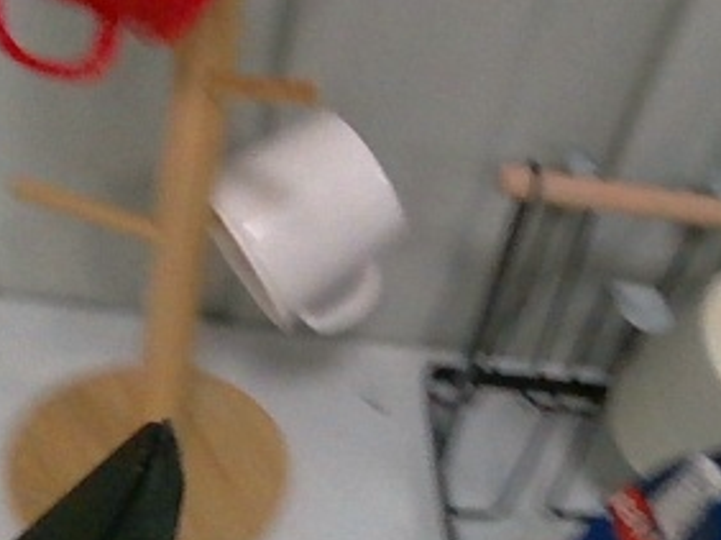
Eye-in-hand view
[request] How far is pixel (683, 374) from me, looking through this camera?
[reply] Approx. 406 mm.
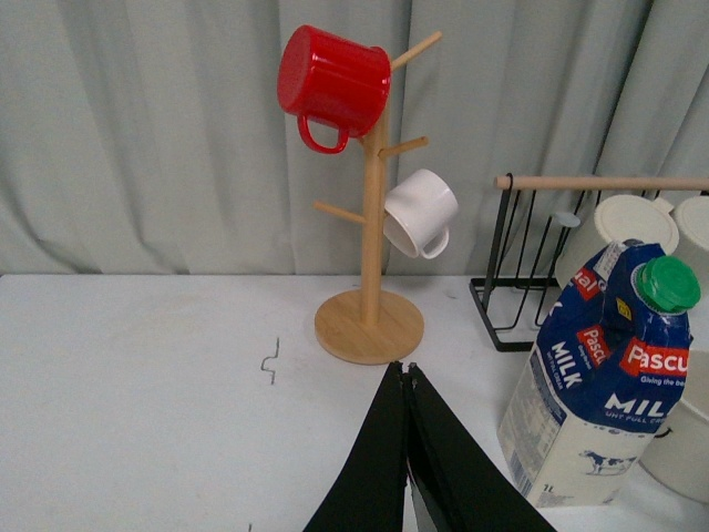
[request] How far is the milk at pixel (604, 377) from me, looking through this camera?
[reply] Approx. 256 mm.
